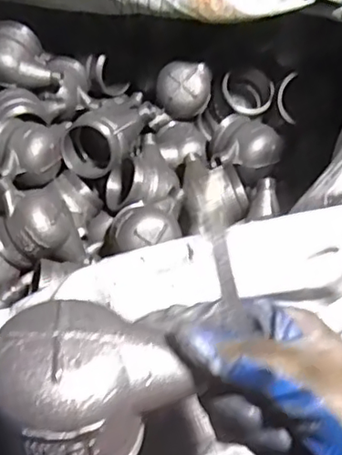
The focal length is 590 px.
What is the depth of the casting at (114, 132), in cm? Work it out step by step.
Edge pixels: (69, 170), (138, 102)
True span ≈ 12.8 cm
Span in the image = √((138 - 69)² + (170 - 102)²) = 97 px
Distance from the camera = focal length · true span / span in the image = 590 · 12.8 / 97 = 77.9 cm
